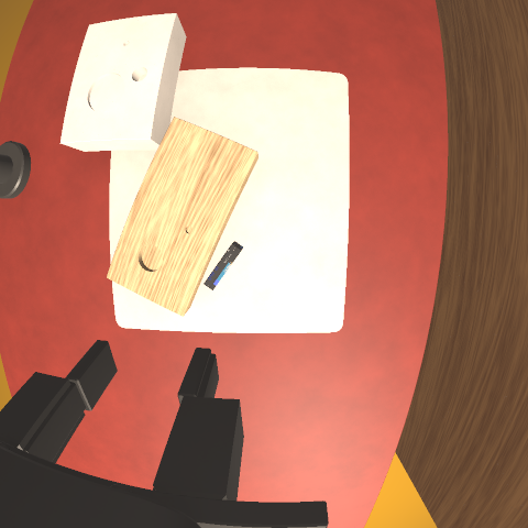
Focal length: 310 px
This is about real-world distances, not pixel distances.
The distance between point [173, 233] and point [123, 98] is 172 mm.
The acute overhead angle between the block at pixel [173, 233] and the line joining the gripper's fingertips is 64°.
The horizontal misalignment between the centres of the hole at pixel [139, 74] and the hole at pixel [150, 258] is 218 mm.
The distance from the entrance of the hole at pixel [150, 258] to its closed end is 12 mm.
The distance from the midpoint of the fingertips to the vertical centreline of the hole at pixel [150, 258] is 89 mm.
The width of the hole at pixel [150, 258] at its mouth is 32 mm.
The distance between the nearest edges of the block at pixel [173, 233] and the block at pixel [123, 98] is 4 mm.
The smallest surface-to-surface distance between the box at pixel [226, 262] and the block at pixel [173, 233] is 7 mm.
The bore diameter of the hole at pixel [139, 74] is 20 mm.
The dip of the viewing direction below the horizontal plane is 82°.
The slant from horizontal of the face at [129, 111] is 0°.
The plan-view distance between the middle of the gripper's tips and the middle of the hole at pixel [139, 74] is 247 mm.
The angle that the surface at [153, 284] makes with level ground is 0°.
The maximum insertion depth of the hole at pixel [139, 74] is 20 mm.
